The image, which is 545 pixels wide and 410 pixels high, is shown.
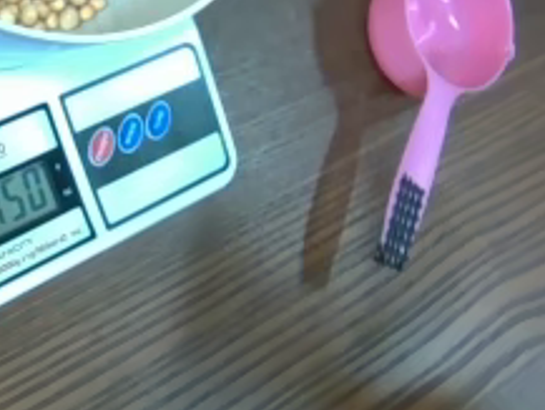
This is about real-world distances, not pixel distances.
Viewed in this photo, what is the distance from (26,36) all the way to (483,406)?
0.343 metres

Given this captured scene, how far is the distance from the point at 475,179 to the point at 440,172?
2.6cm

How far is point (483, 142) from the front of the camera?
0.486 meters

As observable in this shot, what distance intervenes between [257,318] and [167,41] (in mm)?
129

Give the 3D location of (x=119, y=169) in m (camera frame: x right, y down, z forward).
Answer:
(-0.060, -0.014, 0.322)

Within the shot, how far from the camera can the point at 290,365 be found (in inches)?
15.22

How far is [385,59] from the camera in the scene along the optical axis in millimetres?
425

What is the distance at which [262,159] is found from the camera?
39.0cm

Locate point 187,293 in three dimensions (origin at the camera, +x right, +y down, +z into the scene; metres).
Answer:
(-0.037, 0.038, 0.356)

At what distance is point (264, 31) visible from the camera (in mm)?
399

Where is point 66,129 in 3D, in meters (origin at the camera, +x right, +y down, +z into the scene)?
(-0.078, -0.029, 0.306)

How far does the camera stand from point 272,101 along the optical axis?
397 millimetres

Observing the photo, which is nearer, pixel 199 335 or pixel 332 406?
pixel 199 335

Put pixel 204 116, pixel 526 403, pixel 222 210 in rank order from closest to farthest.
pixel 204 116 → pixel 222 210 → pixel 526 403

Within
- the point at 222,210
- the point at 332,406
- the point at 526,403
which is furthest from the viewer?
the point at 526,403

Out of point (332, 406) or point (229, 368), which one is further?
point (332, 406)

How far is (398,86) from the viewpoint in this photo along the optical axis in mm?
449

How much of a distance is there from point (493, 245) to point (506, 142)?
0.058 meters

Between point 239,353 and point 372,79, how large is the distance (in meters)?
0.158

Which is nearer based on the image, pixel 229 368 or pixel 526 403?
pixel 229 368

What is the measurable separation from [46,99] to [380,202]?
0.636ft

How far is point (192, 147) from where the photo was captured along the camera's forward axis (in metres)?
0.345

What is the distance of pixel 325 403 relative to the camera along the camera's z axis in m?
0.398
